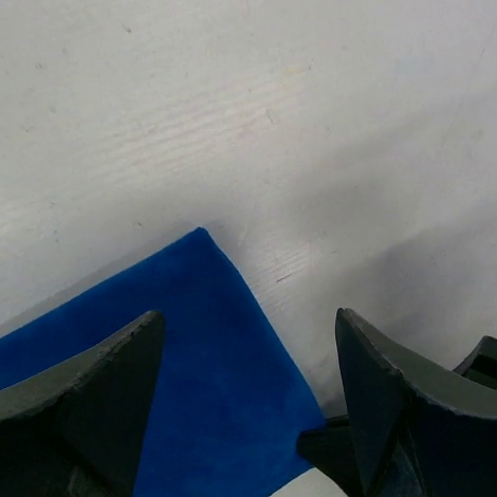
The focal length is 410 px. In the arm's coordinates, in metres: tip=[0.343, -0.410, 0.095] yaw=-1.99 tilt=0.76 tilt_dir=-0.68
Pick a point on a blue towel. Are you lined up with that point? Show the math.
Blue towel: at (235, 402)
Going straight down, the gripper lands at: (221, 276)
Error right in the image ≈ 0.007 m
Error up in the image ≈ -0.072 m
Image right, in the arm's axes = (cos(yaw), sin(yaw)) = (cos(-1.99), sin(-1.99)) = (-0.407, -0.913)
Image up, in the arm's axes = (-sin(yaw), cos(yaw)) = (0.913, -0.407)
Move = error right × image right + error up × image up = 0.007 × (-0.407, -0.913) + (-0.072) × (0.913, -0.407) = (-0.069, 0.023) m
Goal = tip + move = (0.343, -0.410) + (-0.069, 0.023) = (0.274, -0.387) m
Distance to move = √((-0.069)² + 0.023²) = 0.073 m
Lined up (within 0.02 m)? 0.073 ≥ 0.02, so no
